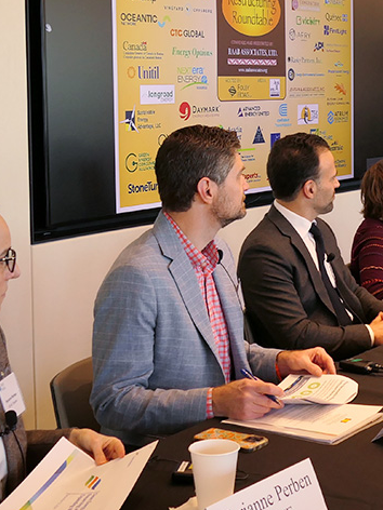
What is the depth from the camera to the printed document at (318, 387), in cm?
205.9
